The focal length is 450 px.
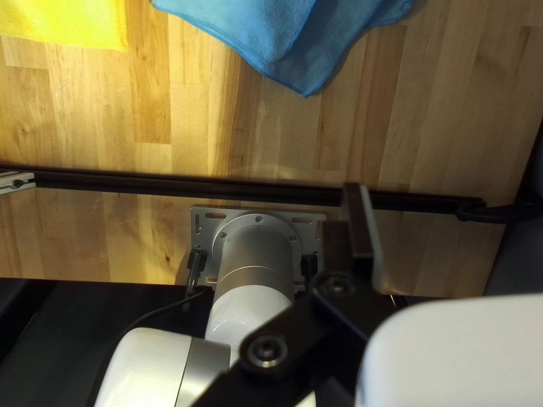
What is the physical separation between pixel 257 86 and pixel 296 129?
0.237ft

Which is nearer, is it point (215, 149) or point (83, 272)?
point (215, 149)

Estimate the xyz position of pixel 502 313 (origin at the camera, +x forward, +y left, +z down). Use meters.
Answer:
(0.072, -0.038, 0.018)

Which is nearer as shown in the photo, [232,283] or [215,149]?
[232,283]

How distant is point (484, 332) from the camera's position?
0.227 ft

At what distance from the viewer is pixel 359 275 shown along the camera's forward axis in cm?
10.5

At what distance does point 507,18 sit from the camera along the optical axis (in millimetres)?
518

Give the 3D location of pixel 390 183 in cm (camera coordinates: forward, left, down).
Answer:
(60.6, -16.4, -2.8)

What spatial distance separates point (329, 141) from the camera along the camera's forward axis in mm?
581

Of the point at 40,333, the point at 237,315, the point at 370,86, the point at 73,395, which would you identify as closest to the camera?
the point at 237,315

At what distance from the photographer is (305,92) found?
0.538 metres

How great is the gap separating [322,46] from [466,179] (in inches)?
10.61

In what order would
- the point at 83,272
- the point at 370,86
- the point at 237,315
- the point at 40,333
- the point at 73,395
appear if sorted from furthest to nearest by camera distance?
the point at 40,333, the point at 73,395, the point at 83,272, the point at 370,86, the point at 237,315

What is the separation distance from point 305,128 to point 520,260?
344mm

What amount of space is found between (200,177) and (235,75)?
139mm

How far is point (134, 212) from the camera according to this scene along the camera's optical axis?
617 mm

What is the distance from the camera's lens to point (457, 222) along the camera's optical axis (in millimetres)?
628

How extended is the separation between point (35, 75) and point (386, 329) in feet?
1.898

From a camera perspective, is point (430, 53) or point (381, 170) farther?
point (381, 170)

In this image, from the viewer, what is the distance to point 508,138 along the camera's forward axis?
0.577 metres

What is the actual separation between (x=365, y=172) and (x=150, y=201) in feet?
0.951

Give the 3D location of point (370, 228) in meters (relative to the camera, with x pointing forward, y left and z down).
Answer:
(0.115, -0.026, 0.007)

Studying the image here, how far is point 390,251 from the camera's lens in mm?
649
